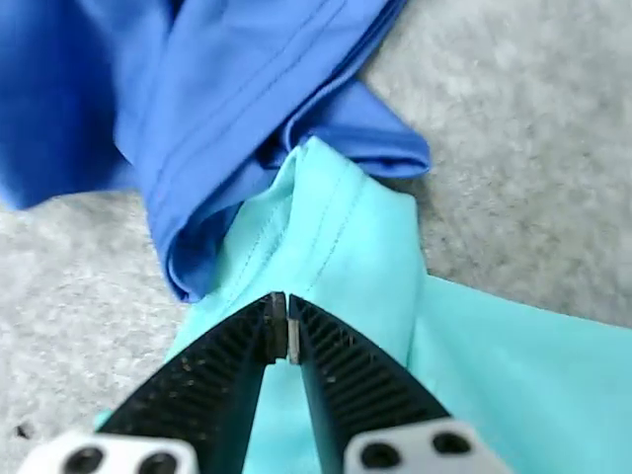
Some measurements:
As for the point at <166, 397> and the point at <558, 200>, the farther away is the point at <558, 200>.
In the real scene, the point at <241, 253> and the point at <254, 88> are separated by 5.5cm, point to point.
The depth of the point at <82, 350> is 17.3cm.
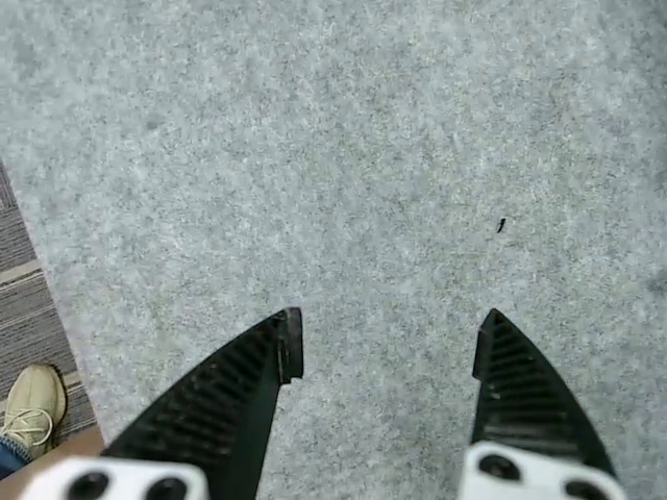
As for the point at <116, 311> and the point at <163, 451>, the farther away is the point at <116, 311>.
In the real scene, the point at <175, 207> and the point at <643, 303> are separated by 23.2cm, point to point.
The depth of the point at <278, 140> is 23.7cm.
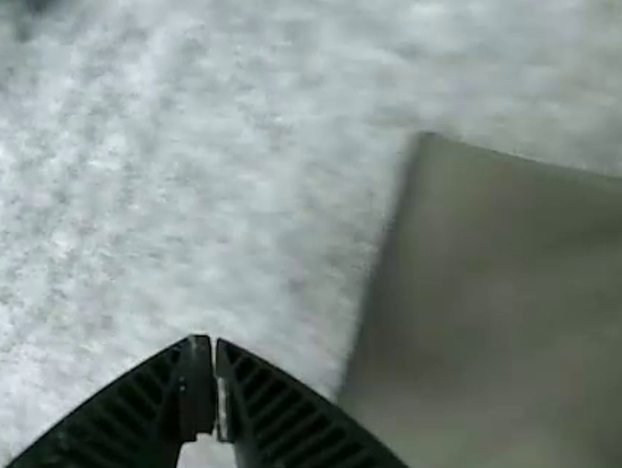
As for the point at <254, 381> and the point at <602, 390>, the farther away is the point at <602, 390>.
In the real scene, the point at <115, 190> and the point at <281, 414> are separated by 8.1cm, point to point.
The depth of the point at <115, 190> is 16.0cm.
